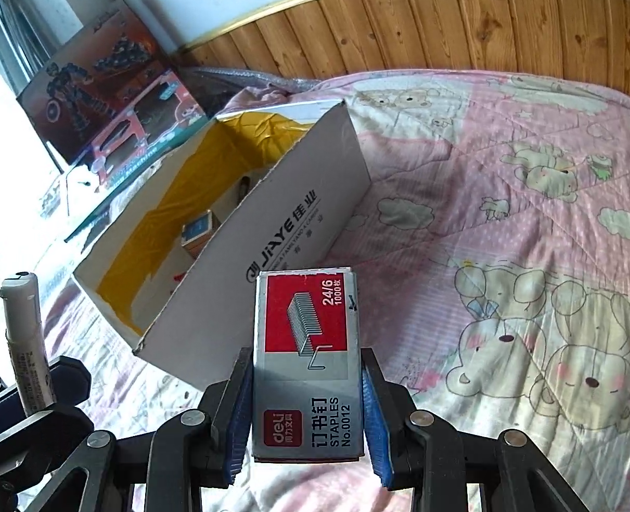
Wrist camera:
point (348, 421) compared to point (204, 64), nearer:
point (348, 421)
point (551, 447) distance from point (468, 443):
17 centimetres
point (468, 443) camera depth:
7 centimetres
